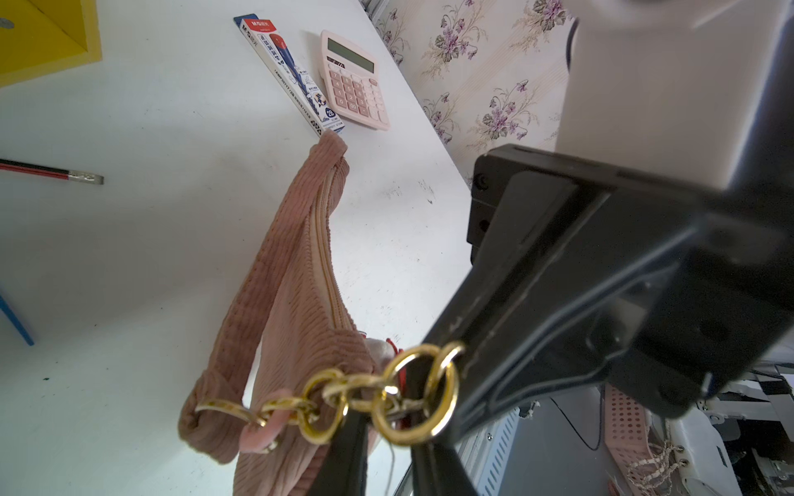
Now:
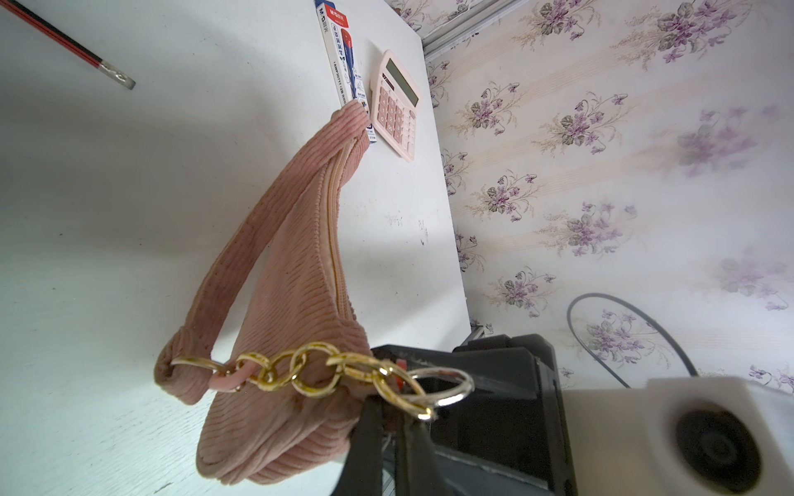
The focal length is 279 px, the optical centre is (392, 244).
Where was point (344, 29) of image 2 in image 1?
[272, 33]
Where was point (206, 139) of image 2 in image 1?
[182, 197]
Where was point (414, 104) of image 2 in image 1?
[372, 70]
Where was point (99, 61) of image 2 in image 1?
[67, 172]
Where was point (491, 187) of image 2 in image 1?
[485, 115]
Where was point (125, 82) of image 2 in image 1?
[94, 180]
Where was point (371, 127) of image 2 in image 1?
[334, 114]
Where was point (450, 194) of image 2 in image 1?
[447, 141]
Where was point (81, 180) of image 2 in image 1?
[93, 277]
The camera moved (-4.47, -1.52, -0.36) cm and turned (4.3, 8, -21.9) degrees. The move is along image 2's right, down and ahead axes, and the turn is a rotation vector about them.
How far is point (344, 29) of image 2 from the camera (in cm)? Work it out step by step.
Match in image 1: (272, 33)
Lens distortion: small, but non-square pixels can throw off triangulation
Depth ≈ 41.6 cm
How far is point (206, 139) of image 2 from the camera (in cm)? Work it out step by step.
Match in image 1: (182, 197)
Lens distortion: small
With the camera's turn undone = (182, 197) rotated by (-4.3, -8, 21.9) degrees = (154, 124)
Disparity in x = 154 - 206 = -52 px
Pixels from centre = 154 - 392 = -238 px
Depth = (focal length · move right - pixels from centre · move ahead) / disparity = (279 · (-4.47) - (-238) · (-0.36)) / (-52) = (-1247.13 - 85.68) / (-52) = -1332.81 / (-52) = 25.6 cm
